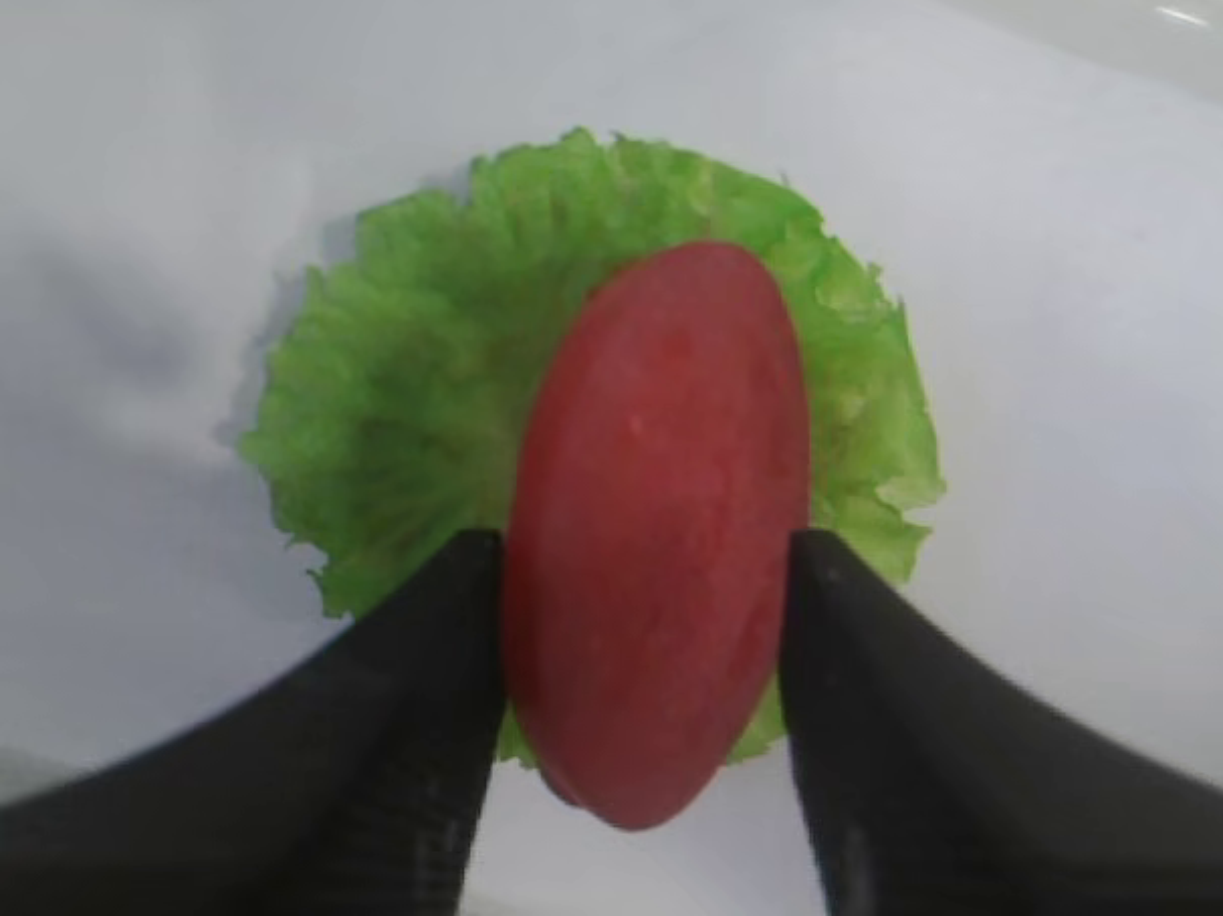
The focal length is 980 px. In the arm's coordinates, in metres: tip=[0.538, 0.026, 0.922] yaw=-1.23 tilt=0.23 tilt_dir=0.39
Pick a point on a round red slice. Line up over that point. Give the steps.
Round red slice: at (660, 481)
Going straight down, the gripper lands at: (647, 602)
Error right in the image ≈ 0.001 m
Error up in the image ≈ 0.017 m
Image right, in the arm's axes = (cos(yaw), sin(yaw)) = (cos(-1.23), sin(-1.23)) = (0.334, -0.942)
Image up, in the arm's axes = (-sin(yaw), cos(yaw)) = (0.942, 0.334)
Move = error right · image right + error up · image up = 0.001 · (0.334, -0.942) + 0.017 · (0.942, 0.334) = (0.016, 0.005) m
Goal = tip + move = (0.538, 0.026) + (0.016, 0.005) = (0.554, 0.031) m
Length of the move = √(0.016² + 0.005²) = 0.017 m
Already lined up (within 0.02 m)? 0.017 < 0.02, so yes
